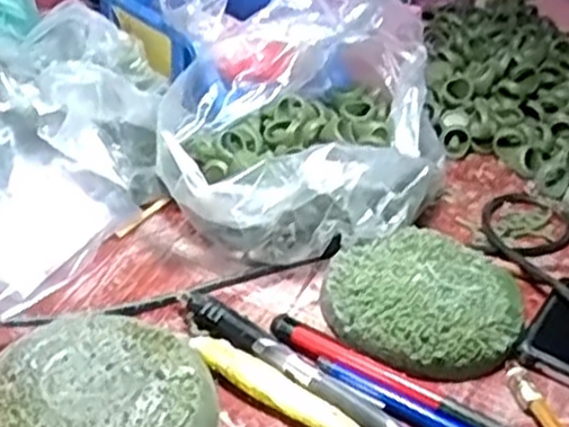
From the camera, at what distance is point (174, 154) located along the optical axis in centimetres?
46.7

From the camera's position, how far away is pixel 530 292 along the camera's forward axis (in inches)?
19.70

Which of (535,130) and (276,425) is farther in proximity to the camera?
(535,130)

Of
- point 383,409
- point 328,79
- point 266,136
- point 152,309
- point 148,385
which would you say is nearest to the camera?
point 148,385

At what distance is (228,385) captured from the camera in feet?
1.345

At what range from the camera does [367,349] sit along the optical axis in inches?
17.07

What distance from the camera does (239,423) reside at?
1.298ft

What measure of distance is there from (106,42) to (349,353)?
0.283 metres

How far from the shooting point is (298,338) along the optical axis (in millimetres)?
436

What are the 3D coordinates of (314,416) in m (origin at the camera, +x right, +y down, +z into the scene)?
(0.014, 0.095, 0.394)

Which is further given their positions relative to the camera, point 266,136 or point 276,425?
point 266,136

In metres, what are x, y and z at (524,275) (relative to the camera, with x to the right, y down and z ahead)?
(0.142, 0.037, 0.506)

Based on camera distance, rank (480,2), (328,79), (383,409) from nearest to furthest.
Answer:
(383,409)
(328,79)
(480,2)

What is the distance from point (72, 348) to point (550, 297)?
0.863 ft

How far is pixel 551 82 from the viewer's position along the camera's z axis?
70.2cm

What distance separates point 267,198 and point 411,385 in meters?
0.125

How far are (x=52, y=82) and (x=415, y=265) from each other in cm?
23.4

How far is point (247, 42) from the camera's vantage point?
1.844 ft

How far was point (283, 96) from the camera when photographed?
56.2 centimetres

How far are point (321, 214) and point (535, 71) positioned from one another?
0.972 ft

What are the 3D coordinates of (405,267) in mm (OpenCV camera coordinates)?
(66, 30, 467)

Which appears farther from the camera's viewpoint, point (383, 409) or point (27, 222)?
point (27, 222)

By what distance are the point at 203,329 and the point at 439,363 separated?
0.399 ft
